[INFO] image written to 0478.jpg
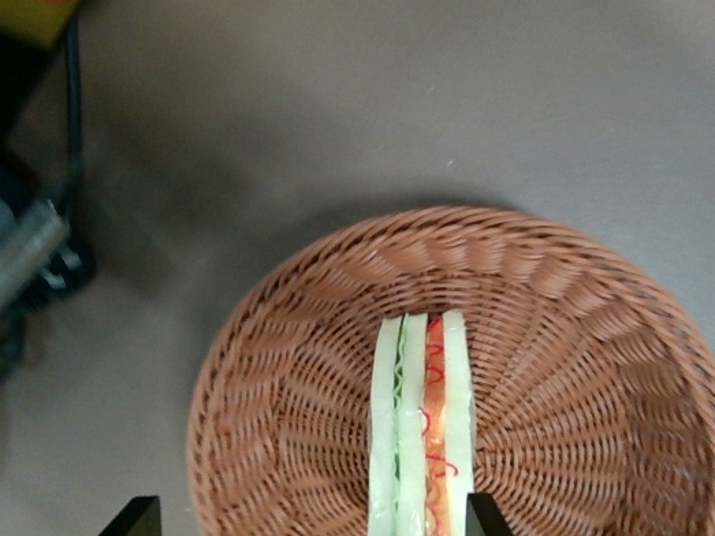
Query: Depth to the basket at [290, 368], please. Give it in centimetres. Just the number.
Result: 32.6
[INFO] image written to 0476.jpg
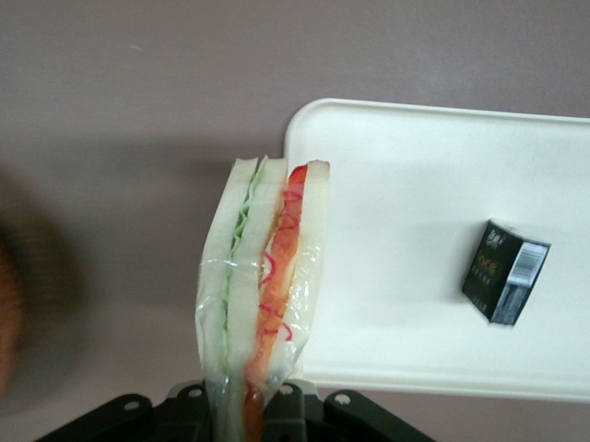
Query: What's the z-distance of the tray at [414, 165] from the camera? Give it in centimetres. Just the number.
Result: 29.8
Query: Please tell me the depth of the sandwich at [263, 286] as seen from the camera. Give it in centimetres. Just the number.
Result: 12.4
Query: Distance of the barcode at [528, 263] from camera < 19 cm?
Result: no
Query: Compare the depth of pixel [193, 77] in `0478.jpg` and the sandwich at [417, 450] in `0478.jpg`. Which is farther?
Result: pixel [193, 77] in `0478.jpg`
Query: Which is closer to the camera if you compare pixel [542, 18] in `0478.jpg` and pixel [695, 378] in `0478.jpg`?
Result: pixel [695, 378] in `0478.jpg`
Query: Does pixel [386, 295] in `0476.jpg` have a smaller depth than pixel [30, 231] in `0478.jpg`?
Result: no
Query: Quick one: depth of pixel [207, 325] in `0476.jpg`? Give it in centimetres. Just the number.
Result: 12.0
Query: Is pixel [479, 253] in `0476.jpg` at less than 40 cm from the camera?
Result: yes
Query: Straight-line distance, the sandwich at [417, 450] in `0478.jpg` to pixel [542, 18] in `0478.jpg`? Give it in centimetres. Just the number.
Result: 24.2
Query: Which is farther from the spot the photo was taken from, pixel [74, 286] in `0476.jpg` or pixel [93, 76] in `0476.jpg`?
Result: pixel [74, 286] in `0476.jpg`
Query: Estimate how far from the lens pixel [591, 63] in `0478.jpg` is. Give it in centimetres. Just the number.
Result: 29.3
